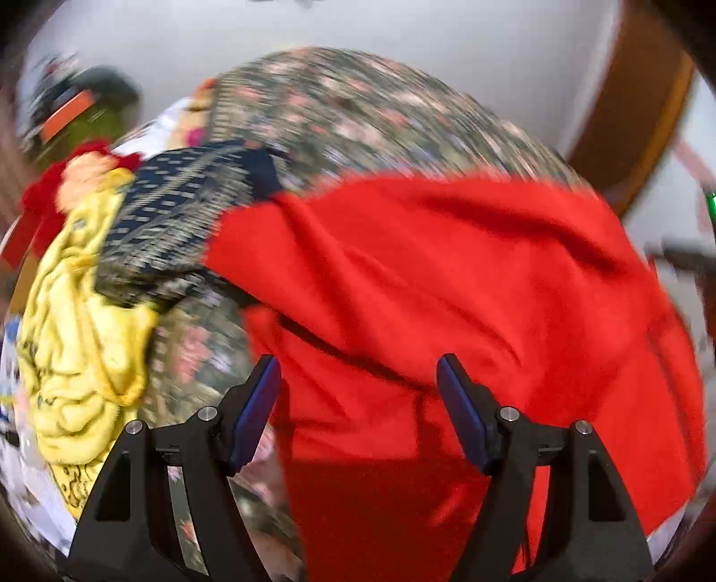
I need the actual distance from the large red garment near (448,287) to the floral bedspread near (349,108), not the on-screen one.
Answer:
approximately 34.1 cm
At what distance from the camera does the spot at (301,200) appear?
Answer:
approximately 24.1 cm
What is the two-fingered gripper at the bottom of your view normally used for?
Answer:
It is normally used for grasping and moving objects.
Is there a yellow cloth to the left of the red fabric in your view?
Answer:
Yes, a yellow cloth lies to the left of the red fabric.
In three-dimensional space, how far apart are the spot at (236,248) and the spot at (291,147)?
Answer:
approximately 22.3 cm
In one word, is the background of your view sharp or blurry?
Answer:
Blurry
How far does the camera sit from the large red garment near (448,287)?
Answer:
approximately 19.0 cm
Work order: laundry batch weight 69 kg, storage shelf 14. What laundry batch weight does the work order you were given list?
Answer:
The work order lists a laundry batch weight of 69 kg.
